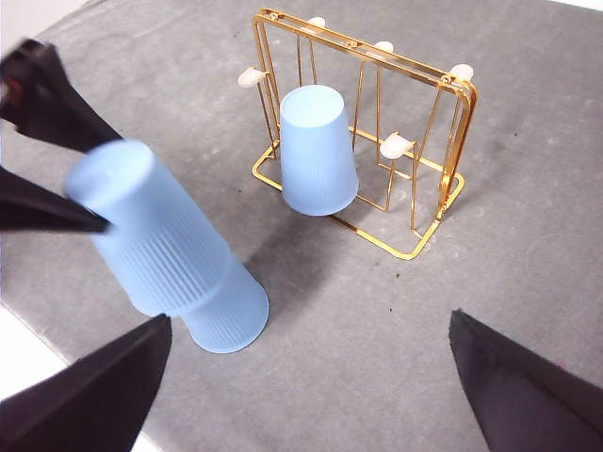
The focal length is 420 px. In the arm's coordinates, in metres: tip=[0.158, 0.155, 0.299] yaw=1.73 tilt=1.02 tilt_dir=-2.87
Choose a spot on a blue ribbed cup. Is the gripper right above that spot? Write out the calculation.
Blue ribbed cup: pixel (174, 267)
Spot straight below the gripper: below the picture
Gap right in the picture ≈ -0.114 m
Gap up in the picture ≈ 0.098 m
Picture right, in the arm's axes = (cos(yaw), sin(yaw)) = (cos(1.73), sin(1.73)) = (-0.159, 0.987)
Picture up, in the arm's axes = (-sin(yaw), cos(yaw)) = (-0.987, -0.159)
Move = gap right · picture right + gap up · picture up = -0.114 · (-0.159, 0.987) + 0.098 · (-0.987, -0.159) = (-0.079, -0.128) m
New position = tip + move = (0.158, 0.155) + (-0.079, -0.128) = (0.079, 0.027) m
Length of the move = √((-0.079)² + (-0.128)²) = 0.150 m
Lined up (within 0.02 m)? 0.150 ≥ 0.02, so no
